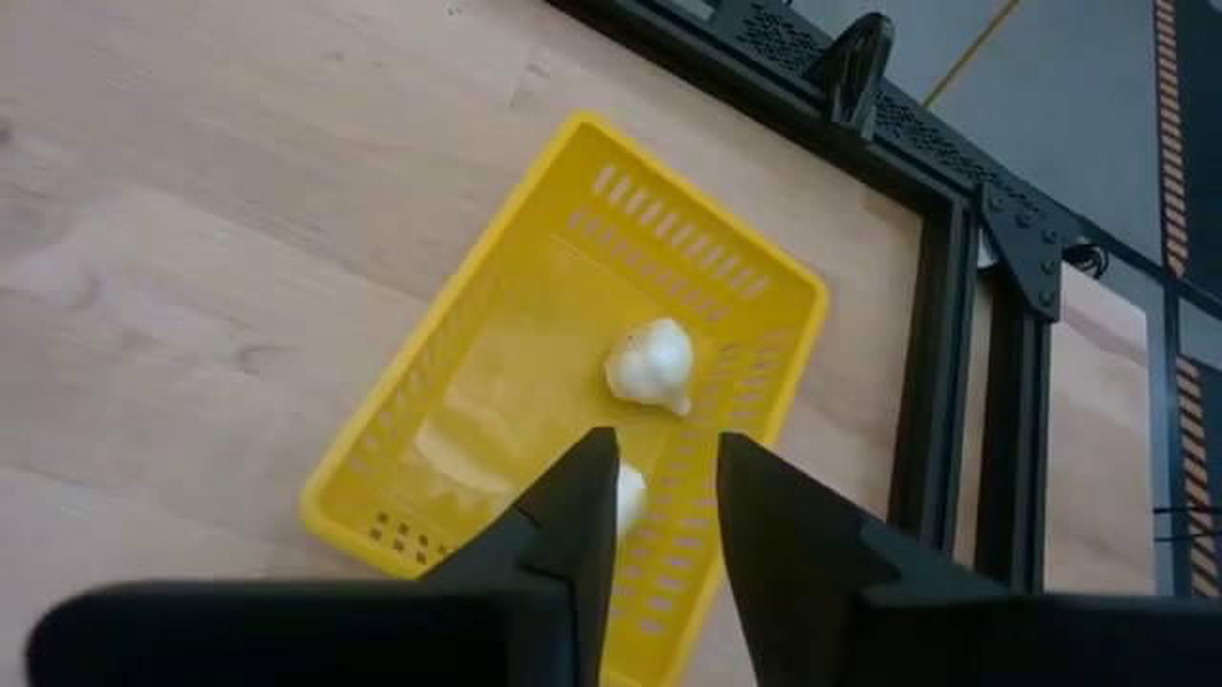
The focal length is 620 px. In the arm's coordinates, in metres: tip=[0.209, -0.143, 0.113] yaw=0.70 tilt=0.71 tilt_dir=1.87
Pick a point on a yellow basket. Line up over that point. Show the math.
Yellow basket: pixel (571, 399)
Going straight down, the gripper lands at: (530, 492)
Offset right in the image ≈ 0.015 m
Offset up in the image ≈ 0.035 m
Image right, in the arm's axes = (cos(yaw), sin(yaw)) = (cos(0.70), sin(0.70)) = (0.765, 0.644)
Image up, in the arm's axes = (-sin(yaw), cos(yaw)) = (-0.644, 0.765)
Move = offset right · image right + offset up · image up = 0.015 · (0.765, 0.644) + 0.035 · (-0.644, 0.765) = (-0.011, 0.036) m
Goal = tip + move = (0.209, -0.143) + (-0.011, 0.036) = (0.198, -0.107) m
Length of the move = √((-0.011)² + 0.036²) = 0.038 m
Lined up before the move (within 0.02 m)? 0.038 ≥ 0.02, so no
